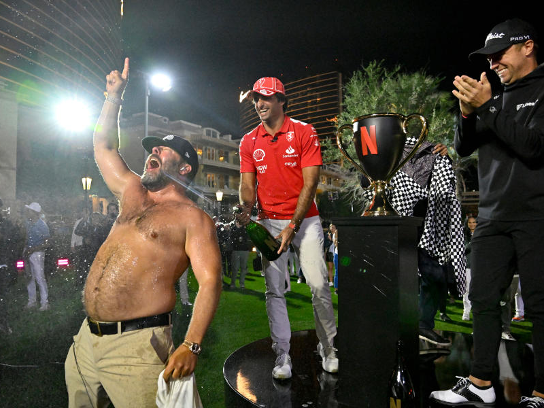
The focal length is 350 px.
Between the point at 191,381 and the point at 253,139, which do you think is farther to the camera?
the point at 253,139

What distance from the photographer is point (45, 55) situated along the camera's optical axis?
18886 mm

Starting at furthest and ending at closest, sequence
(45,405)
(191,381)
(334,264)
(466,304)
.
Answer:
(334,264) > (466,304) > (45,405) > (191,381)

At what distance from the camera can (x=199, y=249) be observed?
1.65 m

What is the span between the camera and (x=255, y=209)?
306 centimetres

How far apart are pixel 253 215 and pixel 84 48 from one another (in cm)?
2607

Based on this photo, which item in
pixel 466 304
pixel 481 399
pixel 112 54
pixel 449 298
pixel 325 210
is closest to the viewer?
pixel 481 399

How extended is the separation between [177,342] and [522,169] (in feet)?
13.7

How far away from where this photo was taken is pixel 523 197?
1940 mm

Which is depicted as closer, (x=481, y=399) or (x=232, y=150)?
(x=481, y=399)

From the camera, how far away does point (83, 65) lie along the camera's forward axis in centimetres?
2348

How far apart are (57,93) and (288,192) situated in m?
21.3

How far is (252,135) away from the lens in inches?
124

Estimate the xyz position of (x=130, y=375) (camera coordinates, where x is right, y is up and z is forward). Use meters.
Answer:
(-0.61, -0.75, 1.53)

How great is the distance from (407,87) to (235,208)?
2020 cm

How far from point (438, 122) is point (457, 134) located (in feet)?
61.9

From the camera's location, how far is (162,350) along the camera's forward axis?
157 centimetres

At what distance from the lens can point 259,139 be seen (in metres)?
3.07

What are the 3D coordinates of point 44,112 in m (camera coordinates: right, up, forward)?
(-13.19, 5.30, 20.36)

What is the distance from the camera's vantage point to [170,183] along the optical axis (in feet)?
6.07

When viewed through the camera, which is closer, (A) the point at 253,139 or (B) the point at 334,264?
(A) the point at 253,139

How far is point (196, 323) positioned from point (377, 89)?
21.4 metres

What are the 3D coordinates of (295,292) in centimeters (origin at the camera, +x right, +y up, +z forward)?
(62, -233, 923)
